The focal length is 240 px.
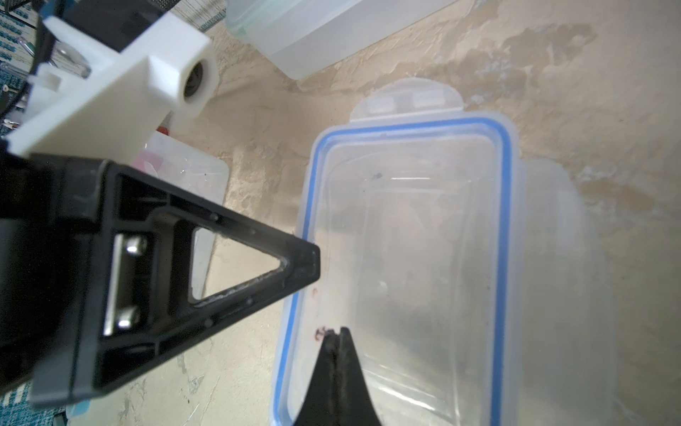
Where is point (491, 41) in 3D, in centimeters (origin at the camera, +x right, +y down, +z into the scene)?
(9.5, -9.7, 14.7)

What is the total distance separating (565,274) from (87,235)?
0.606ft

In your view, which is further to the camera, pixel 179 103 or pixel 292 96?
pixel 292 96

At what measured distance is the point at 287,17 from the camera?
0.551 feet

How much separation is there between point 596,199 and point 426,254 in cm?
7.9

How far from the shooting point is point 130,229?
0.080m

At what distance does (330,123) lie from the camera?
210 mm

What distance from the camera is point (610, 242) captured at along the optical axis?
0.339 feet

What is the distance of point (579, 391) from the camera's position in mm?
100

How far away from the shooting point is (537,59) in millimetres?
131

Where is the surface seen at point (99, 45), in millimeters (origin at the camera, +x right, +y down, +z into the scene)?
(-101, -66, 102)

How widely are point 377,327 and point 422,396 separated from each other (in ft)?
0.130

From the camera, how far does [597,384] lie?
0.098 metres

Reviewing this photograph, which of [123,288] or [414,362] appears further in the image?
[414,362]

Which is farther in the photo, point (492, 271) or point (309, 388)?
point (492, 271)

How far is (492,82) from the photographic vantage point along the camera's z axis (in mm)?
142

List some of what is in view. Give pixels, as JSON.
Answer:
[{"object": "blue-rimmed lid", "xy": [503, 221]}]

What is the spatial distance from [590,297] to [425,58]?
15.8 cm
